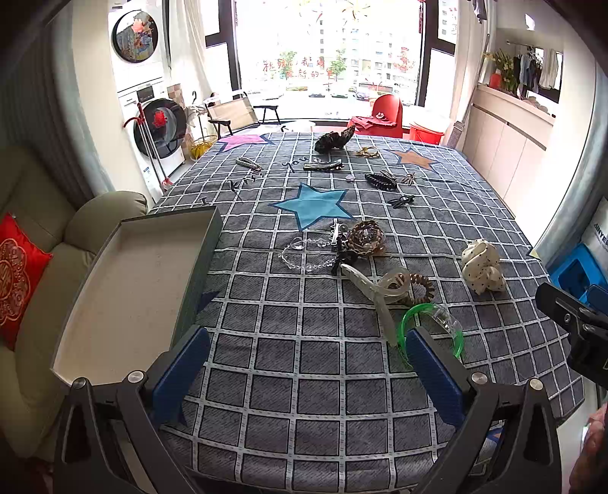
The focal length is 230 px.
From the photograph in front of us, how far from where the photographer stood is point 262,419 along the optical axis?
0.168 meters

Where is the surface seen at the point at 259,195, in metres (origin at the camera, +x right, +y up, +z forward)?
(-0.082, 0.112, 0.392)

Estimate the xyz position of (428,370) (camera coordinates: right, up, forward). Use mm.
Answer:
(51, -46, 81)

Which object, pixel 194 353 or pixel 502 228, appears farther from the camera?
pixel 502 228

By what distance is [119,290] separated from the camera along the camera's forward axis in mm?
253

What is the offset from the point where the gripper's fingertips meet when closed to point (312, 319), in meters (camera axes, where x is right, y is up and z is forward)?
(0.006, -0.027, 0.106)

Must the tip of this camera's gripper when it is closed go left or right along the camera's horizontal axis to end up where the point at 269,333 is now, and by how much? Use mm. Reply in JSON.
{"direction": "left", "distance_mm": 37}

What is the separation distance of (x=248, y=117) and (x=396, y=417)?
197.2 cm

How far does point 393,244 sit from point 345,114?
2.123 meters

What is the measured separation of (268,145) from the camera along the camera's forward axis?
0.570 m

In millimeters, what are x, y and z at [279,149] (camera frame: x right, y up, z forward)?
(-69, 278, 543)

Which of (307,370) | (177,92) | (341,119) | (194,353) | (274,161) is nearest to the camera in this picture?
(194,353)

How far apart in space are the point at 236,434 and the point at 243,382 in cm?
5.2

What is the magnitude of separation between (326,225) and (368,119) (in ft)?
5.545

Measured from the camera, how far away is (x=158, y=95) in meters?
1.210

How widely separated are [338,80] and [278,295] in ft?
7.258

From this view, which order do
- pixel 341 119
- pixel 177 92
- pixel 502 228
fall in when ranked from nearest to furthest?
pixel 502 228 < pixel 177 92 < pixel 341 119

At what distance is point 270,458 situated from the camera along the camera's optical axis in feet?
0.465

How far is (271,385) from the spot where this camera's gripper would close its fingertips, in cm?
10.3

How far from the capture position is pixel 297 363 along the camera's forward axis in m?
0.205

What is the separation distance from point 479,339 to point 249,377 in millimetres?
250

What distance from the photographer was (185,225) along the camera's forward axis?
1.067ft

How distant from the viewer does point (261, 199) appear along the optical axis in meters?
0.387

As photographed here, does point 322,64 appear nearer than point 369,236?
No

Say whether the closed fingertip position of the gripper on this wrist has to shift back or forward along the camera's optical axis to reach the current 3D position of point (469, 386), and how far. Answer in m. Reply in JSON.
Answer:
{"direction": "back", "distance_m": 0.073}

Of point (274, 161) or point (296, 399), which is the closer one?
point (296, 399)

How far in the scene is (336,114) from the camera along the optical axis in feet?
6.305
